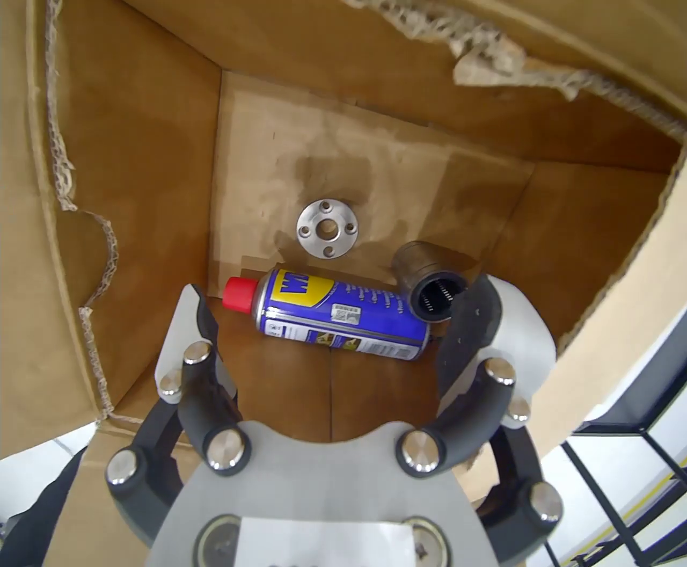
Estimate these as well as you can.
The camera sees pixel [175, 26] at a depth of 4.7 in.
The distance from the blue spray can at [343, 318] to the round metal flange at [323, 229] is 3.3 in.
When the blue spray can at [343, 318] and the box at [134, 188] are compared by camera distance, the farther is the blue spray can.
